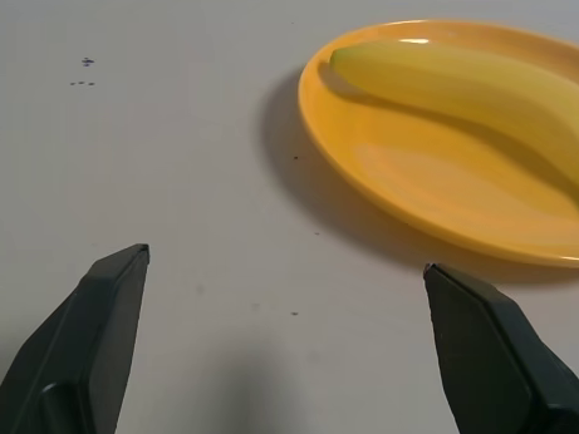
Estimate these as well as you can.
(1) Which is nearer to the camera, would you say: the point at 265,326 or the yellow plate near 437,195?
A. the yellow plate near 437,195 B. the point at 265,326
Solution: B
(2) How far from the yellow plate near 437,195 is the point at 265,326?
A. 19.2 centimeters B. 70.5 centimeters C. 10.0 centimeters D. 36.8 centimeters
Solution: C
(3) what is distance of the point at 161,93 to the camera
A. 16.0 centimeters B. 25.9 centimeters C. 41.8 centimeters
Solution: B
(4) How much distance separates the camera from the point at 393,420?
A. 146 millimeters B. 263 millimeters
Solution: A
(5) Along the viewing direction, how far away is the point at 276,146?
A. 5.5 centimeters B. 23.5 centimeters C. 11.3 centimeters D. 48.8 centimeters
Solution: B
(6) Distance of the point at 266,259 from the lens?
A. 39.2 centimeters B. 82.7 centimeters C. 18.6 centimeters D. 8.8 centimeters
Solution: C
